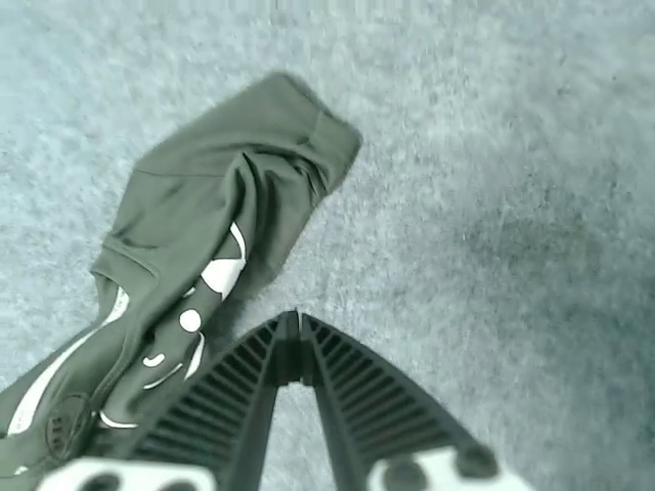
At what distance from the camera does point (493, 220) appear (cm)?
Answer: 26.2 cm.
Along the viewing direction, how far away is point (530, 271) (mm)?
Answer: 255 mm.
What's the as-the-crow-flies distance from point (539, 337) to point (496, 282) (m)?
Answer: 0.036 m.
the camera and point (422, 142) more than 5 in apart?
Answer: Yes.
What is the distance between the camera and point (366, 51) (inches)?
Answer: 11.3 in.
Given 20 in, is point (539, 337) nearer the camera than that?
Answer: Yes.
